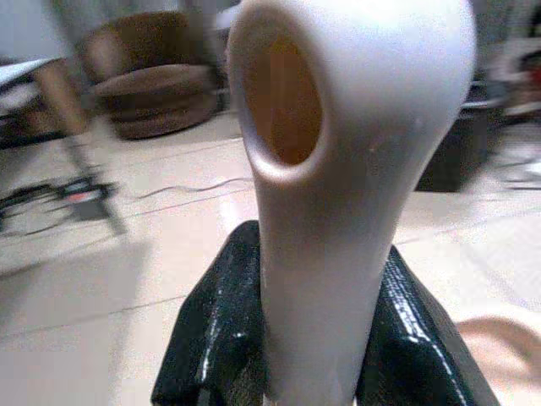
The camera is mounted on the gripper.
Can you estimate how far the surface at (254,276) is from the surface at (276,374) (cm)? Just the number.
2.0

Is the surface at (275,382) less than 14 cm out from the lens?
Yes

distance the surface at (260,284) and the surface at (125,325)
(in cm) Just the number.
100.6

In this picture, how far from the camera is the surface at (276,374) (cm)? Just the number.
6.6

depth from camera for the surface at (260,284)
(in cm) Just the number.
6.3

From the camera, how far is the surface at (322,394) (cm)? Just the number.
6.6

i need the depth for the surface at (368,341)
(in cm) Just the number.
6.2

